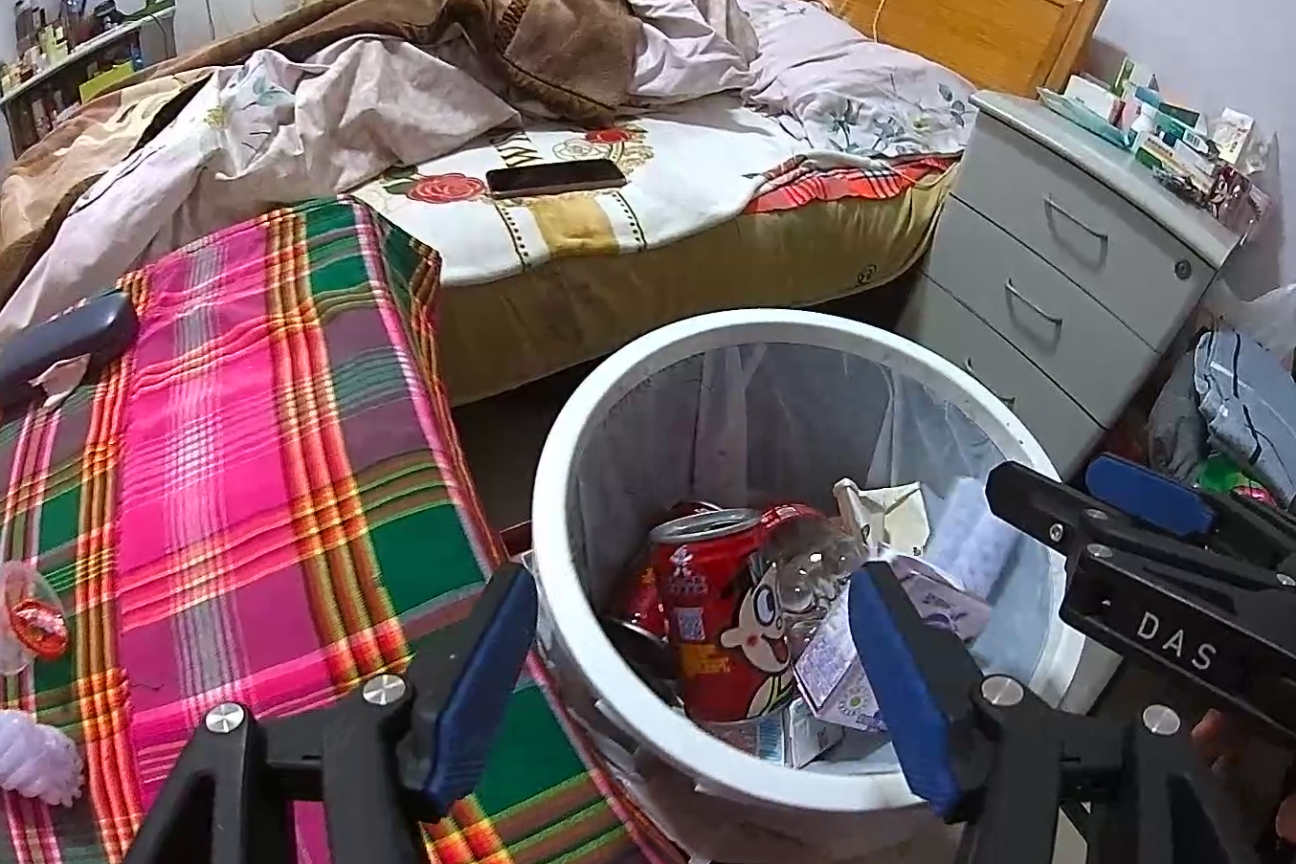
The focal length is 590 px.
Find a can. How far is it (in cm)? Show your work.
Pixel: (711, 570)
Edges: (668, 628), (777, 604)
Size in the image = √((777 − 668)² + (628 − 604)²) = 112 px
Physical size ≈ 4.4 cm
Distance from the camera = focal length × physical size ÷ size in the image = 590 × 4.4 ÷ 112 = 23.2 cm
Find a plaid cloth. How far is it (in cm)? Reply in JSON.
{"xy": [249, 514], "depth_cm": 18.5}
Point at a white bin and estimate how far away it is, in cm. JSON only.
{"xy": [738, 406], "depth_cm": 32.3}
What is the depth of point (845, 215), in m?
0.713
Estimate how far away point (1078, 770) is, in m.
0.059
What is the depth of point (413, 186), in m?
0.588
